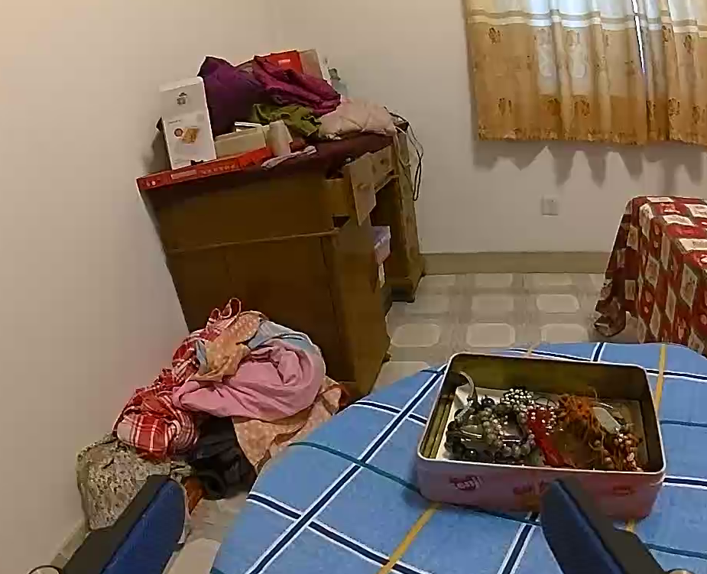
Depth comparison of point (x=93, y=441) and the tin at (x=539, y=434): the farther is point (x=93, y=441).
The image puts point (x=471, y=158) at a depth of 7.1 feet.
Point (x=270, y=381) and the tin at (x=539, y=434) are 3.0 feet apart.
